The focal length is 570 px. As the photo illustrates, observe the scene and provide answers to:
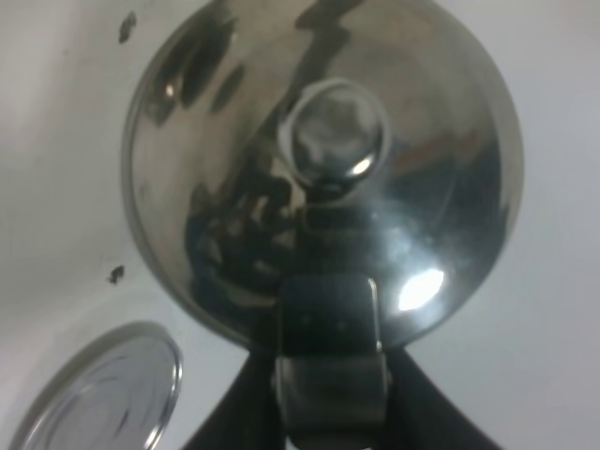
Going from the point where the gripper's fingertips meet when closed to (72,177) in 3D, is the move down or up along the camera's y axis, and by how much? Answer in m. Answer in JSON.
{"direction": "up", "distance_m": 0.045}

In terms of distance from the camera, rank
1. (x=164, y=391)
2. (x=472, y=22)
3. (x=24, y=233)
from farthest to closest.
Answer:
1. (x=472, y=22)
2. (x=164, y=391)
3. (x=24, y=233)

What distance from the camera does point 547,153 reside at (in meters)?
0.363

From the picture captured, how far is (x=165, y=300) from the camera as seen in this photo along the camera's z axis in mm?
258

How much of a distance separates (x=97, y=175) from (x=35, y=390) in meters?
0.080

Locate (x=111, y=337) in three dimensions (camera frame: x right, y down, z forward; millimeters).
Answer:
(-77, 45, 232)

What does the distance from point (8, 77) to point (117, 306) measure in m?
0.104

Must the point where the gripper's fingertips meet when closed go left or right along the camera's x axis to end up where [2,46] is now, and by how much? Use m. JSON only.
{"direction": "left", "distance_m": 0.079}

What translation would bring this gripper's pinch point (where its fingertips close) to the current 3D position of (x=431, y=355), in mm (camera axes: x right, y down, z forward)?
(97, 70, 321)

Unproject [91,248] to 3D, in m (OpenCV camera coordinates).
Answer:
(-0.074, 0.008, 0.202)

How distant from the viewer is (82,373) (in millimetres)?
223

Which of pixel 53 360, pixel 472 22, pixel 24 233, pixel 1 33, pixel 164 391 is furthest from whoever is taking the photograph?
pixel 472 22

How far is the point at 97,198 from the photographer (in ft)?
0.643

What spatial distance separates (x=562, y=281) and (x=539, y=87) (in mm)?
129

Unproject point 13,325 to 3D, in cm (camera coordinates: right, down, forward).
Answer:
(-9.2, 3.2, 18.4)

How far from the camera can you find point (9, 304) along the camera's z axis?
179 mm

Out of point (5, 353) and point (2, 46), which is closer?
point (2, 46)

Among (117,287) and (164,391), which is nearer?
(117,287)

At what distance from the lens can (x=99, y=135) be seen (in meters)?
0.186

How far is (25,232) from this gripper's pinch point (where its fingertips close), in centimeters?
10.6

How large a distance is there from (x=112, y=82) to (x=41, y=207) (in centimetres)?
4.5

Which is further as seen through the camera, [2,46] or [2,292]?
[2,292]

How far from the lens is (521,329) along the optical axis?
0.406 m

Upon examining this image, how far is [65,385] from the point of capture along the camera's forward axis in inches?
8.52

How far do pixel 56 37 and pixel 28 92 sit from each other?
0.67 inches

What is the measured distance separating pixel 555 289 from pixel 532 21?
0.570ft

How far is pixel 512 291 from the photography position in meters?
0.400
